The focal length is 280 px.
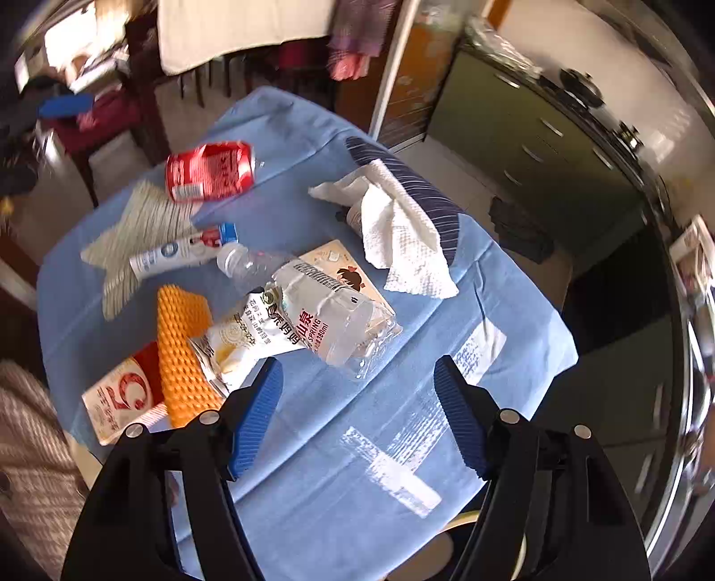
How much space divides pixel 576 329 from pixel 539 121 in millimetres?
1077

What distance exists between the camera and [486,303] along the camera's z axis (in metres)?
0.287

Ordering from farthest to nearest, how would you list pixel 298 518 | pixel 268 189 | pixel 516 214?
pixel 516 214, pixel 268 189, pixel 298 518

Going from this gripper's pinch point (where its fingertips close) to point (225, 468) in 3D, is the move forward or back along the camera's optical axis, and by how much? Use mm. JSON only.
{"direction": "back", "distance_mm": 70}

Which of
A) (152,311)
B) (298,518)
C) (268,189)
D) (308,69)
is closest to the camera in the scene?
(298,518)

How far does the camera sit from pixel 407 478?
0.681ft

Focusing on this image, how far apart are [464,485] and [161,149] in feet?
6.047

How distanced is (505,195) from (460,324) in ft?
5.334

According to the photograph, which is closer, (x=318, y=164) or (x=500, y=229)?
(x=318, y=164)

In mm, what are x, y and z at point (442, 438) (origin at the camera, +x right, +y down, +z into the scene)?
(83, 136, 228)

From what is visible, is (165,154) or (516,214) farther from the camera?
(516,214)

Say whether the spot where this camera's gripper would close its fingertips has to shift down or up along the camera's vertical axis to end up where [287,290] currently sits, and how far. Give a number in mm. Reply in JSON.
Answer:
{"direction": "up", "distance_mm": 40}

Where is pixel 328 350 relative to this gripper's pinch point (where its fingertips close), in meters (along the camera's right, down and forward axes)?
(-0.018, 0.001, 0.052)

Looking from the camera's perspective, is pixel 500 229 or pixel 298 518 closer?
pixel 298 518

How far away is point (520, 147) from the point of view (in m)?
1.193

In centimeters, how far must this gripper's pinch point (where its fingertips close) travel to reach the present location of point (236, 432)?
7.0

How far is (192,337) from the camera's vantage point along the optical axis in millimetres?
191

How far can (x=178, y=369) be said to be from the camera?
170 mm

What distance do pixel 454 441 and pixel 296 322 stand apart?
0.617ft

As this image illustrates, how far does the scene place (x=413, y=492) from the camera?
202 mm

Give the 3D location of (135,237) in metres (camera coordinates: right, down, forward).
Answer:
(-0.277, -0.072, 0.262)

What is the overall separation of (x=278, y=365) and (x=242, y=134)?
1.344 ft

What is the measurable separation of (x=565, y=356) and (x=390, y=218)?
0.308 metres

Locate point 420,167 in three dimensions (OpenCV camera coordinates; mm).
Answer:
(400, -769, 1512)

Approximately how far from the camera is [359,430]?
0.730 ft

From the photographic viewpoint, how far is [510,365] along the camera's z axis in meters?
0.263

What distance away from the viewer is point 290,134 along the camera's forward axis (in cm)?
36.6
